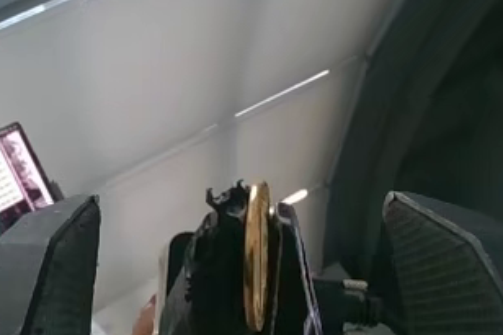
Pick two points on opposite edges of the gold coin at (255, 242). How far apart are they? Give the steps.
Physical span ≈ 2.6 cm
Edge pixels: (253, 329), (258, 183)
Span in the image = √((258 - 253)² + (329 - 183)²) = 146 px
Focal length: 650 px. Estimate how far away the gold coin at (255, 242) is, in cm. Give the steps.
Distance from the camera = focal length × physical span / span in the image = 650 × 2.6 / 146 = 11.6 cm
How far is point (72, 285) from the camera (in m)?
0.09
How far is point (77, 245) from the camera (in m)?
0.09
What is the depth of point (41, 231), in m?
0.08
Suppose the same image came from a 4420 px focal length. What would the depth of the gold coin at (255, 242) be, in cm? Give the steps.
Distance from the camera = focal length × physical span / span in the image = 4420 × 2.6 / 146 = 78.7 cm
